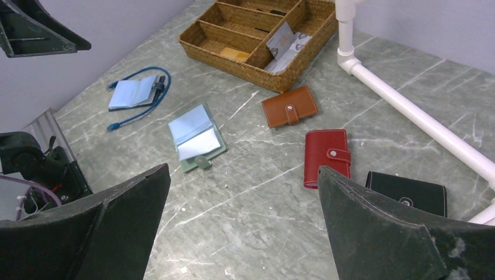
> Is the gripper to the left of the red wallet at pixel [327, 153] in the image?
Yes
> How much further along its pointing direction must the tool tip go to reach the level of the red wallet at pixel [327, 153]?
18 centimeters
